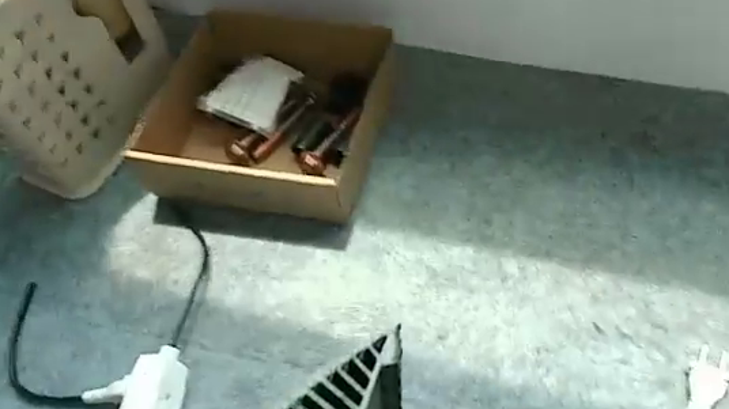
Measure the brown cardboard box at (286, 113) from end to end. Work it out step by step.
Actual size ≈ 15.9 cm
Edge pixels: (157, 95), (378, 127)
Apparent size = √((378 - 157)² + (127 - 95)²) = 223 px
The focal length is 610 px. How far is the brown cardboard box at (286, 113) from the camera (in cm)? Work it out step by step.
Depth = focal length × actual size / apparent size = 610 × 15.9 / 223 = 43.5 cm
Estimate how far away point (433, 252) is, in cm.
42.1
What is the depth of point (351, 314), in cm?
40.1
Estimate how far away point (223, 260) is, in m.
0.425
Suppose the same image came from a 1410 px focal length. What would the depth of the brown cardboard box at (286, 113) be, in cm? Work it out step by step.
Depth = focal length × actual size / apparent size = 1410 × 15.9 / 223 = 100.5 cm
